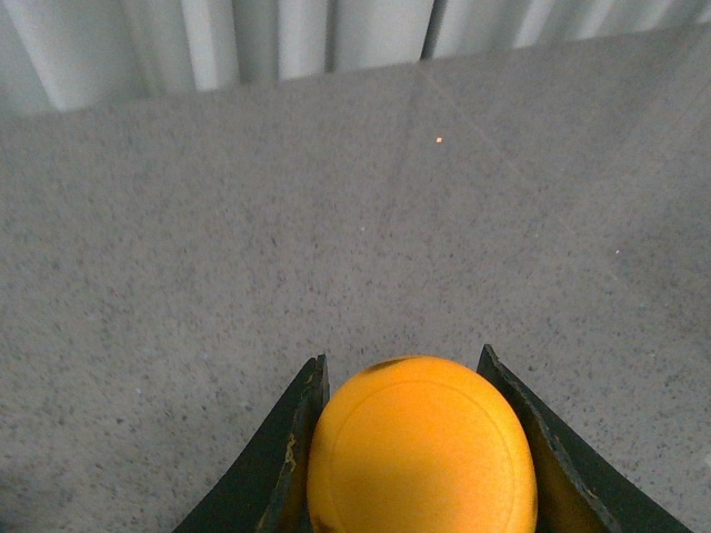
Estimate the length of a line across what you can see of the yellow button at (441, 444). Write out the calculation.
True size ≈ 3.6 cm
Opposite edges: (312, 444), (527, 444)
Size in the image = 527 − 312 = 215 px
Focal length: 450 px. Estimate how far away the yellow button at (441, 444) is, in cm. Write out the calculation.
Distance from the camera = focal length × true size / size in the image = 450 × 3.6 / 215 = 7.5 cm
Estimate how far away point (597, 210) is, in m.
0.381
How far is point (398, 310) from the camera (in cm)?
28.7
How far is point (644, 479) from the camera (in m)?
0.239
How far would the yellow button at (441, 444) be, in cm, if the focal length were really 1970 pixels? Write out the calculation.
Distance from the camera = focal length × true size / size in the image = 1970 × 3.6 / 215 = 33.0 cm
